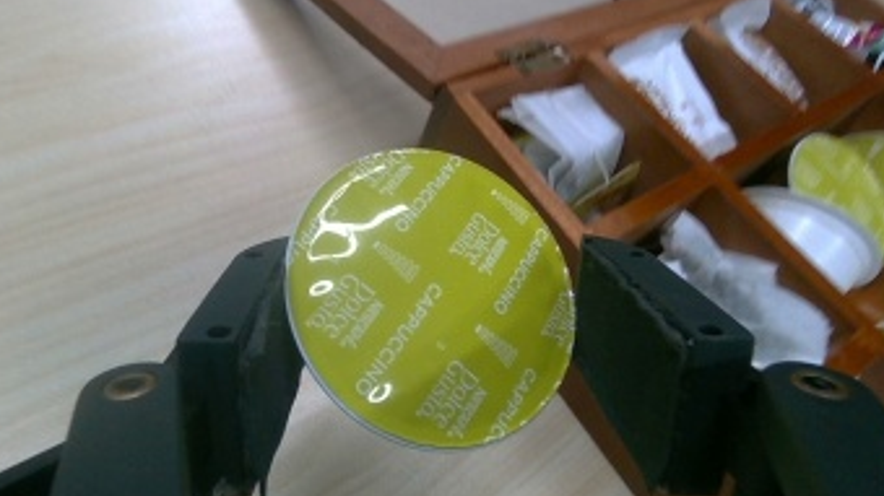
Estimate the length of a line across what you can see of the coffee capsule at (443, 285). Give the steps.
Physical size ≈ 4.7 cm
Opposite edges: (332, 397), (527, 202)
Size in the image = √((527 − 332)² + (397 − 202)²) = 276 px
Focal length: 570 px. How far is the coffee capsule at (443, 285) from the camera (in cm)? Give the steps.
Distance from the camera = focal length × physical size / size in the image = 570 × 4.7 / 276 = 9.7 cm
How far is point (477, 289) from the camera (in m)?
0.094
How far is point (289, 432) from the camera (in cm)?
16.0
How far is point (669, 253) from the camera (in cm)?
17.5
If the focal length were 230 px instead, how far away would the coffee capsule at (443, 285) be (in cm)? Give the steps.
Distance from the camera = focal length × physical size / size in the image = 230 × 4.7 / 276 = 3.9 cm
